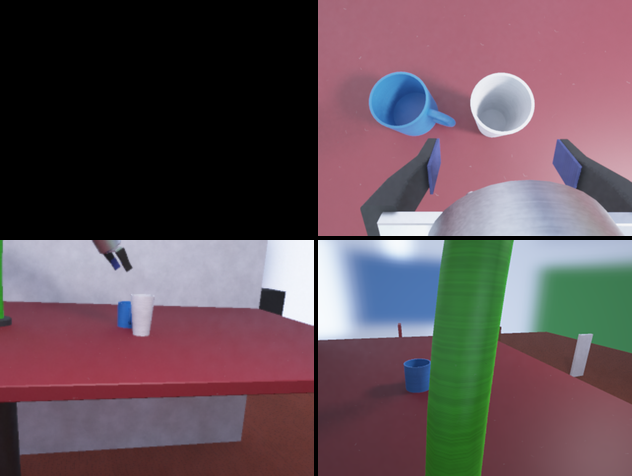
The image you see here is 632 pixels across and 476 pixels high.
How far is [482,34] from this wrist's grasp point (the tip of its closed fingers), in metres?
0.285

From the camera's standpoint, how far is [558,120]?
1.085 ft

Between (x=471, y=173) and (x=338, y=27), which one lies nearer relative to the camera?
(x=471, y=173)

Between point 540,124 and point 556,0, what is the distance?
244 mm

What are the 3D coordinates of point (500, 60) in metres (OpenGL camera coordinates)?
(0.045, 0.101, -0.352)

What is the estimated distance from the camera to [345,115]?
32.7 centimetres

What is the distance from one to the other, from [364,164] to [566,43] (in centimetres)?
40.0

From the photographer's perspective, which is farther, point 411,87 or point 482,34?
point 482,34

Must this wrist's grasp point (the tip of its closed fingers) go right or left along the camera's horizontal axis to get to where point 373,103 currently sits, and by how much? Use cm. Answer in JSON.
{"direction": "left", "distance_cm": 14.7}

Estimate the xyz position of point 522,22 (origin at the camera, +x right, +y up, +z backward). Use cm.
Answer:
(8.9, 17.6, -36.9)

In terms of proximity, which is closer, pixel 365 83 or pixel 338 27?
pixel 365 83

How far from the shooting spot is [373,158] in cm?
31.3

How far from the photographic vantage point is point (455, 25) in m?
0.365

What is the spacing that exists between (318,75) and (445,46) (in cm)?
22.3

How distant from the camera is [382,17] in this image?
36.7 cm

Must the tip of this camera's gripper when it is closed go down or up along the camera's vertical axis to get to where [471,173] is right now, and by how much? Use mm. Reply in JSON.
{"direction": "down", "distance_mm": 64}

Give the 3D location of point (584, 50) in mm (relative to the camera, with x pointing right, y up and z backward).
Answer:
(197, 122, -359)

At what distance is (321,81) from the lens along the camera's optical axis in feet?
1.111

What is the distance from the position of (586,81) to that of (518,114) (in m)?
0.173

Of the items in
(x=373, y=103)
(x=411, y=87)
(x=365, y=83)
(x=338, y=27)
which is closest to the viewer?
(x=373, y=103)

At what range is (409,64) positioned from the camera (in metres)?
0.348

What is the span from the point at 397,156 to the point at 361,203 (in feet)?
0.274

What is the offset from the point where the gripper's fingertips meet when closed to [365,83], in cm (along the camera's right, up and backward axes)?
(-20.1, 8.2, -20.3)

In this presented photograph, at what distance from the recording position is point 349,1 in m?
0.373

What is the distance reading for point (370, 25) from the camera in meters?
0.363

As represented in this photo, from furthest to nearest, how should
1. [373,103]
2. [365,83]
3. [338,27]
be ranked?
[338,27], [365,83], [373,103]

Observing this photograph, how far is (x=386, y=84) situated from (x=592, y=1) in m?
0.402
